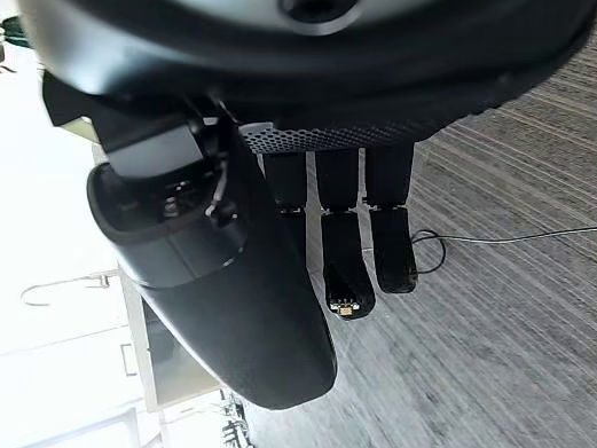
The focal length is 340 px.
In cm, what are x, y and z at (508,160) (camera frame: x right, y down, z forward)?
(42.3, -12.6, 70.5)

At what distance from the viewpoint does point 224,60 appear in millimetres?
48

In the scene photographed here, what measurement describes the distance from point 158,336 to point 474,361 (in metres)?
1.138

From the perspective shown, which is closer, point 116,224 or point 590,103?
point 116,224

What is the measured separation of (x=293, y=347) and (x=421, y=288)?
3.184 feet

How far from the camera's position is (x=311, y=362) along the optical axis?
81 mm

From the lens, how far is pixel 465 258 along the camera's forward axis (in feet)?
2.701

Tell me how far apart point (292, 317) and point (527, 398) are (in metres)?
0.893

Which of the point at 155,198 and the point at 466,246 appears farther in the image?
the point at 466,246

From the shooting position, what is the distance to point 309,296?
8.1 cm

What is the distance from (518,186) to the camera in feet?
2.273

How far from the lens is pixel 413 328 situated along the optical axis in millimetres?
1021

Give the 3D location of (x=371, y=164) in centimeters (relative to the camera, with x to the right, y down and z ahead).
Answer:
(3.0, -2.4, 14.0)

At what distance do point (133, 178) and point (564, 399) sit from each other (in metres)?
0.885

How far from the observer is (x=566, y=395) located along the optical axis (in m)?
0.657

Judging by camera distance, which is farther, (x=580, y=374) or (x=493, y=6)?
(x=580, y=374)

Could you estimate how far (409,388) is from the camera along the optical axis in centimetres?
107.3

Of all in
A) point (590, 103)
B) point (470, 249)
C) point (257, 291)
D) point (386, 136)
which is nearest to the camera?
point (257, 291)

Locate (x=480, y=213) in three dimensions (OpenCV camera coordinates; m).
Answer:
(0.407, -0.022, 0.773)

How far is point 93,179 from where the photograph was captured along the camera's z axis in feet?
0.222

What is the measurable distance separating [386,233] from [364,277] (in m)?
0.024

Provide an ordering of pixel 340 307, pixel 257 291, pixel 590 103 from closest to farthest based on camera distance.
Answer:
pixel 257 291 → pixel 340 307 → pixel 590 103

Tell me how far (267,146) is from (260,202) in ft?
0.103
